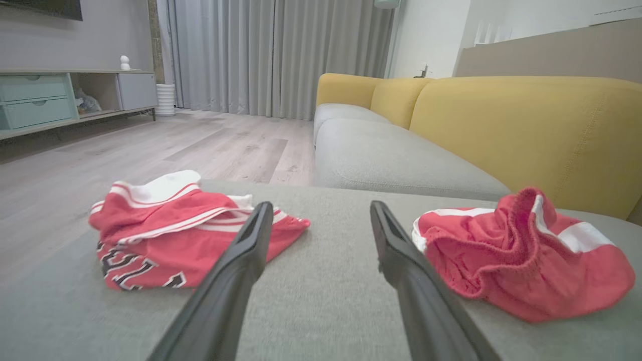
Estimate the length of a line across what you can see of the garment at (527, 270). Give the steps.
Real size ≈ 13.3 cm
Edges: (509, 195), (539, 321)
Size in the image = √((539 - 509)² + (321 - 195)²) = 130 px
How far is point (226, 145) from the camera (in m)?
2.059
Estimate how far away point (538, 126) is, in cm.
70.7
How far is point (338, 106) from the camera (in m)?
2.397
